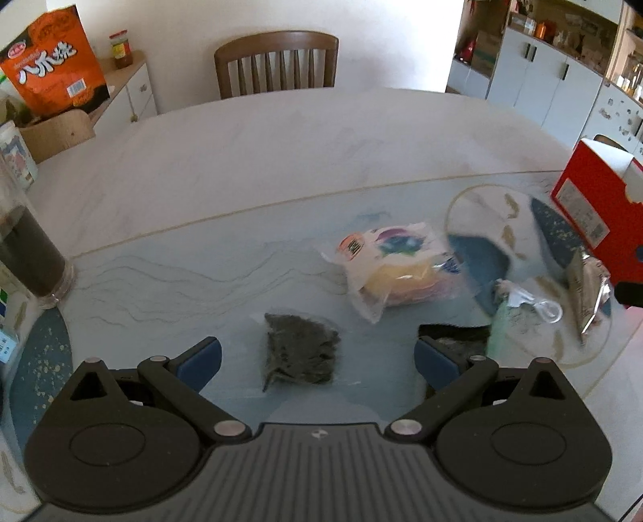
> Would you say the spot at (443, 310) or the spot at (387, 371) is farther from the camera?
The spot at (443, 310).
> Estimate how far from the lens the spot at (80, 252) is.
0.254 metres.
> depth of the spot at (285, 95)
0.469 metres.
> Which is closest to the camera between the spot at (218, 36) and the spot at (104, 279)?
The spot at (104, 279).
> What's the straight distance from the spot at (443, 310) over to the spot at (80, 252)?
0.368 metres.
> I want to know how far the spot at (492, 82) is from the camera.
1.988 metres.
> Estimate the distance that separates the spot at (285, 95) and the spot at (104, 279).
0.419 metres.
